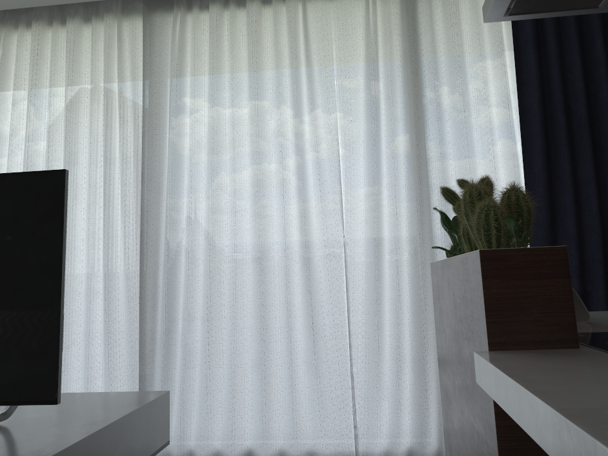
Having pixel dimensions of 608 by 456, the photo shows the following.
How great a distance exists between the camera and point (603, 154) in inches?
112

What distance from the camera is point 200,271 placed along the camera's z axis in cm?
311

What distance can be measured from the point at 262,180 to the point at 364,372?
111 centimetres

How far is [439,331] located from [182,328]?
1.50 meters

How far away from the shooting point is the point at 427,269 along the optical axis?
2.91 m

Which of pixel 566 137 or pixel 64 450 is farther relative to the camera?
pixel 566 137

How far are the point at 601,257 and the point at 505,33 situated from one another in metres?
1.26

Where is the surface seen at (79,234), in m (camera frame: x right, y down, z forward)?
(-1.26, 0.03, 3.22)

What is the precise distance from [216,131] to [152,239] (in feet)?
2.24

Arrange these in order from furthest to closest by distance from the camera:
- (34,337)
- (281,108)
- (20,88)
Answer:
(20,88) > (281,108) > (34,337)

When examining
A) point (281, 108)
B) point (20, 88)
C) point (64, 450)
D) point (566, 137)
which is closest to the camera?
point (64, 450)

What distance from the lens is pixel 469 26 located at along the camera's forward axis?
304 centimetres

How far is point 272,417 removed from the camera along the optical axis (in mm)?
2956

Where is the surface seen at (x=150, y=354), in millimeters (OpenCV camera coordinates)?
(-811, 661, 3079)

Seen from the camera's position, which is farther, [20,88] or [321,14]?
[20,88]

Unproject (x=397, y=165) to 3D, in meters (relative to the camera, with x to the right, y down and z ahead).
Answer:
(0.50, -0.33, 2.99)

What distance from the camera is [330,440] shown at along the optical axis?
291cm

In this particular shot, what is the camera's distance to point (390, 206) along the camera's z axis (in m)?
2.99

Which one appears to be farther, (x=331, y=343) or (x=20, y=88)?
(x=20, y=88)

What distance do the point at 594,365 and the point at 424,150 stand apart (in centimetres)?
212

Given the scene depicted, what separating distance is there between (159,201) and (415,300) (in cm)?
148

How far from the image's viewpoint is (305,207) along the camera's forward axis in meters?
2.99

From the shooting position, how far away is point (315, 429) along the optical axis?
9.61 ft
